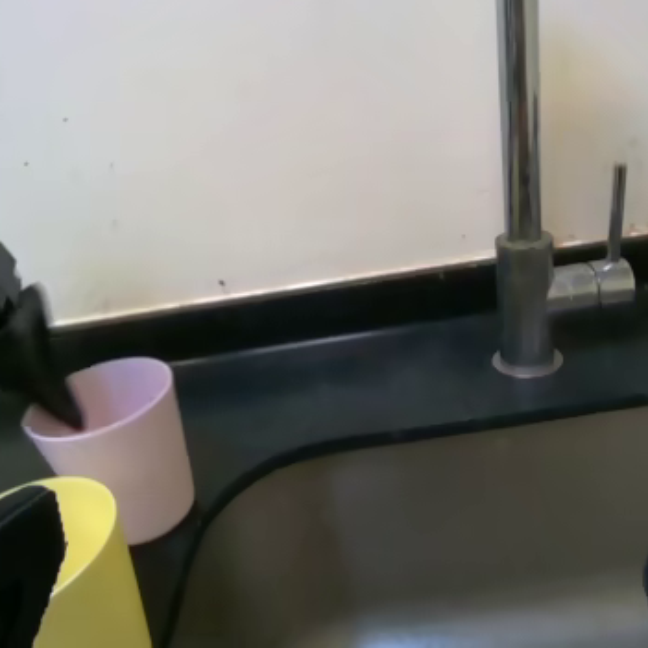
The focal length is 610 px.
Please report the up or down distance, in the wrist camera image, between the gripper's pointing line and the yellow cup at (95, 617). In cm, please. No need to be exact.
down by 11
How far ahead, along the approach direction, is the yellow cup at (95, 617) from the gripper fingers? In cm, please. No need to be exact. Leave out the unit.
6
how much further does the gripper need to advance to be level with the tap
In cm, please. No need to be exact. Leave out the unit.
30
Left or right: which way must the jaws travel to line up with the yellow cup at (95, 617)?
left
How far must the fingertips go to be at the pink cup at (128, 453)? In cm, please. No need to be exact. Leave out the unit.
24
how far left-right is the tap relative to the hand
In cm, please. No need to be exact.
right by 12
